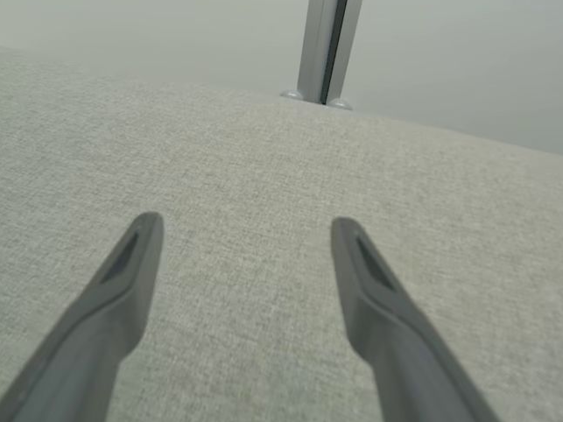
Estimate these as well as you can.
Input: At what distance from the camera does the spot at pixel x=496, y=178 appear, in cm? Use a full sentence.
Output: Looking through the camera, the spot at pixel x=496, y=178 is about 25.2 cm away.
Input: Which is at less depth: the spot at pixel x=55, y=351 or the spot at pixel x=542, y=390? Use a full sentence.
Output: Of the spot at pixel x=542, y=390 and the spot at pixel x=55, y=351, the one nearer the lens is the spot at pixel x=55, y=351.
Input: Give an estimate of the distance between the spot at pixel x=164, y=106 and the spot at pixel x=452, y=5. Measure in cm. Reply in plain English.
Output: Straight-line distance, the spot at pixel x=164, y=106 to the spot at pixel x=452, y=5: 38.8 cm.
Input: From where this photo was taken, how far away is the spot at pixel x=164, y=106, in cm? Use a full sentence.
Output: The spot at pixel x=164, y=106 appears at a camera distance of 27.9 cm.
